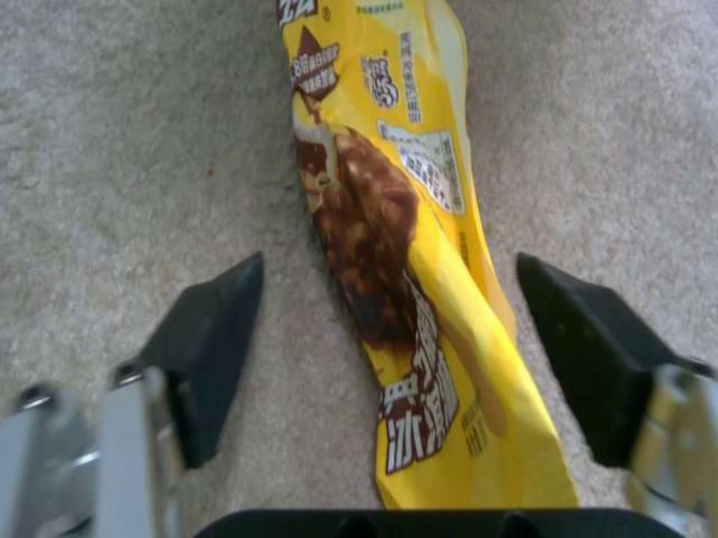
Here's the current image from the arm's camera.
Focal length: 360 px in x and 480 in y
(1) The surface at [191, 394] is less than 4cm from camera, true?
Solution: No.
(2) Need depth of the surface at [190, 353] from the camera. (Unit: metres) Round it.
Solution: Approximately 0.08m.
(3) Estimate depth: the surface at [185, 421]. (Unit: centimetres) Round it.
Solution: Approximately 8cm.
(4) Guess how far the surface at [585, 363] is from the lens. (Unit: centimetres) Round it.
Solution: Approximately 10cm.
